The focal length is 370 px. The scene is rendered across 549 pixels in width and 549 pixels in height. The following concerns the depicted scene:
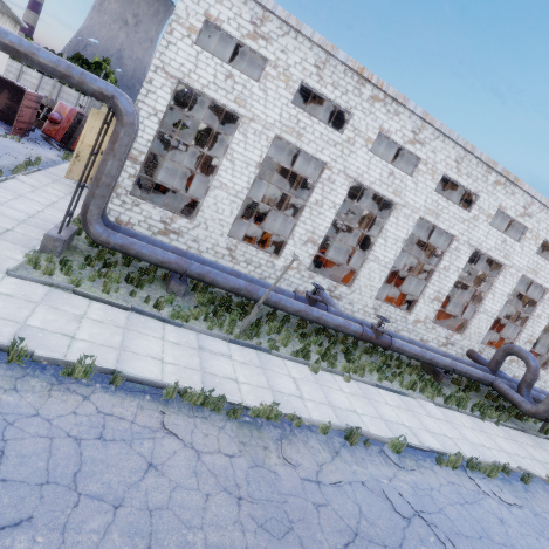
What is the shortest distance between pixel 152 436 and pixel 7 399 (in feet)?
7.80

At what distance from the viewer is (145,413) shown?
743 cm

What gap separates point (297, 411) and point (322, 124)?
12.5 meters

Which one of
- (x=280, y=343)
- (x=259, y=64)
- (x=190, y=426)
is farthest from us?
(x=259, y=64)

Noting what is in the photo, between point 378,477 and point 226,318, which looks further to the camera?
point 226,318

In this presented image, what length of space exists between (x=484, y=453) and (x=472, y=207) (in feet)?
42.3

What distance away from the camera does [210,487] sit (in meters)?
6.58

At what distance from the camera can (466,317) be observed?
24324mm

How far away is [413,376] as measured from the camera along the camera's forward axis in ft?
57.2

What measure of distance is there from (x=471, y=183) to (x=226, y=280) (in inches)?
585

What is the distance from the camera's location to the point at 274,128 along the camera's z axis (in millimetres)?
16197

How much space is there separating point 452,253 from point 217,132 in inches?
849

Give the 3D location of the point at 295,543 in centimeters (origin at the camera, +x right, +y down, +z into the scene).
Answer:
(36, 430, 635)

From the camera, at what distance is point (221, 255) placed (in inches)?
697

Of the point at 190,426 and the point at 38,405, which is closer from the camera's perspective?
the point at 38,405

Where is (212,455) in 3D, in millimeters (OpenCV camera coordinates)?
(-1128, 3325, 7244)

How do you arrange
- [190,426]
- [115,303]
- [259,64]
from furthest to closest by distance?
[259,64], [115,303], [190,426]

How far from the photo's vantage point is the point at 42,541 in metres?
4.77

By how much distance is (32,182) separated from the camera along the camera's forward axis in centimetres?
1734

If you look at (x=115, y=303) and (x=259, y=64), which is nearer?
(x=115, y=303)

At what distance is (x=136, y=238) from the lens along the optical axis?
13147mm

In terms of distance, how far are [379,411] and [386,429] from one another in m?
0.91

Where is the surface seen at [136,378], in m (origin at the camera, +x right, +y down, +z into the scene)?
(-2.84, 2.12, 8.06)
